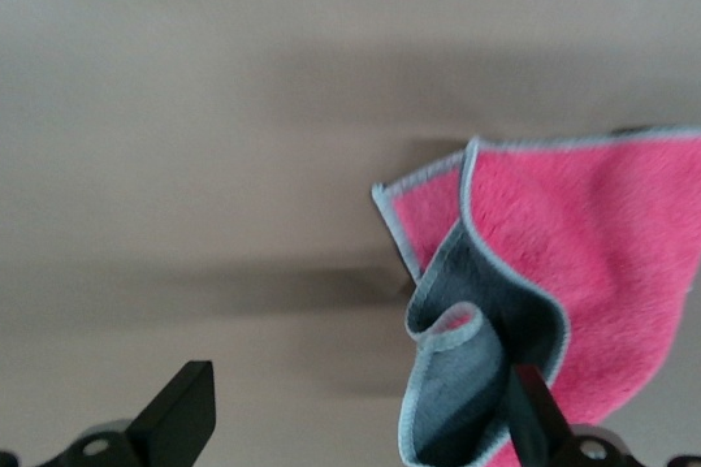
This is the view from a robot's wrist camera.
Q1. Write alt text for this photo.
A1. A pink and blue-grey cloth lies folded over itself on a plain pale surface, with black gripper fingers at the bottom edge.

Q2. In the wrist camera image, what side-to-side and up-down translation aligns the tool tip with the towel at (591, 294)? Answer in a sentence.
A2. That's 0.097 m right and 0.007 m up.

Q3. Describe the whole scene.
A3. A fuzzy cloth, pink on one side and blue-grey on the other, lies crumpled on the right of a plain greyish-beige surface. Its light blue edging shows along the folds. Two black gripper fingers reach in from the bottom, the right one overlapping the cloth.

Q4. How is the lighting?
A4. Dim, with soft shadows

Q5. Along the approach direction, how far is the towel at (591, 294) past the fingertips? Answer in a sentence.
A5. That'd be 0.061 m.

